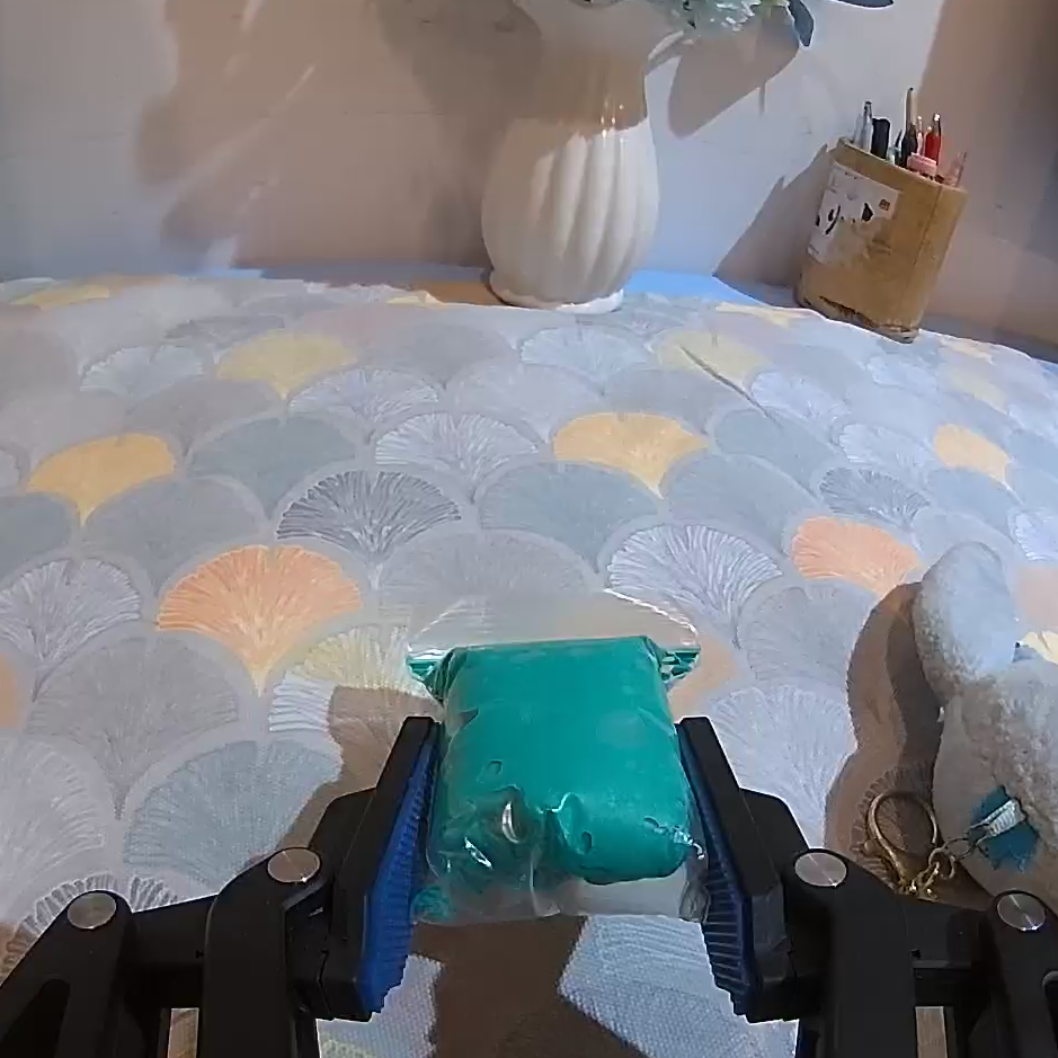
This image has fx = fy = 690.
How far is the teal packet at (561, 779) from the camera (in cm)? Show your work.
True size ≈ 3.8 cm
Endpoints: (433, 782), (687, 777)
Apparent size = √((687 - 433)² + (782 - 777)²) = 254 px
Depth = focal length · true size / apparent size = 690 · 3.8 / 254 = 10.3 cm
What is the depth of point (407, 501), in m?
0.214
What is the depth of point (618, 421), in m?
0.264
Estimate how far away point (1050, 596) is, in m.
0.231
